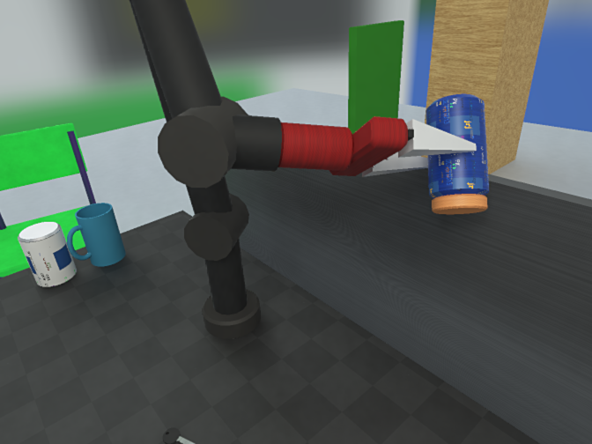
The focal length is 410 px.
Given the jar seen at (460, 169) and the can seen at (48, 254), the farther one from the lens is the can.
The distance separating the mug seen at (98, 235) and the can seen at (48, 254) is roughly 9 cm.
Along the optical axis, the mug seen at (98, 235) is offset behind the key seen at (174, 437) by 31 cm.
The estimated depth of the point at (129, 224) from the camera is 273 cm.
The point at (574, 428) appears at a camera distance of 55 cm.
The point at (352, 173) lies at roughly 49 cm from the camera.
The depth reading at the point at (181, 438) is 49 cm.
